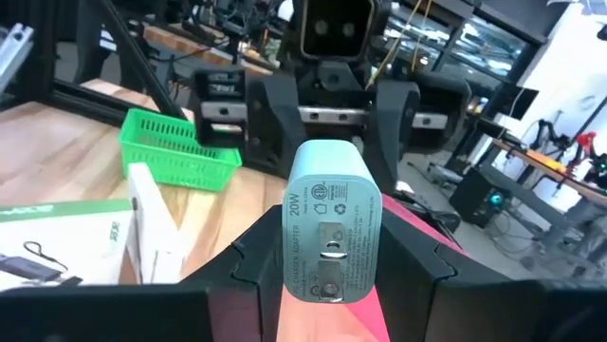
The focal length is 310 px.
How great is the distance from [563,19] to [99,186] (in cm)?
597.5

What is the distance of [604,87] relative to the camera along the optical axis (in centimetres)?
348.1

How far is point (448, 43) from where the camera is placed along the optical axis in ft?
14.934

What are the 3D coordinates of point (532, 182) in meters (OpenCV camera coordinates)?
(2.528, 0.170, 3.349)

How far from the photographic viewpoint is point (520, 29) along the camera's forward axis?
4439mm

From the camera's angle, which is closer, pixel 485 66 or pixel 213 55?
pixel 213 55

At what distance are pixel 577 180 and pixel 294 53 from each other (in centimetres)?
348.5

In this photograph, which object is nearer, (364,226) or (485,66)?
(364,226)

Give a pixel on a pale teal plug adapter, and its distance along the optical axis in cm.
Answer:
(332,204), 8.7 cm

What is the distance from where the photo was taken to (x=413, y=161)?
13.739 feet

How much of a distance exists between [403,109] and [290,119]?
0.071m

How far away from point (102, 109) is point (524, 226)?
3.643m

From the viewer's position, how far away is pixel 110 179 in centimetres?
37.9

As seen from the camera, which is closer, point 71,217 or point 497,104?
point 71,217

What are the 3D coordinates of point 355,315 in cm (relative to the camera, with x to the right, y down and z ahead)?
(5.8, 16.2, 33.5)

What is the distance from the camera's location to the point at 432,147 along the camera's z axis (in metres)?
0.231

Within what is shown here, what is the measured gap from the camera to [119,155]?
43.2 centimetres

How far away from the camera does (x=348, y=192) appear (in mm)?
86
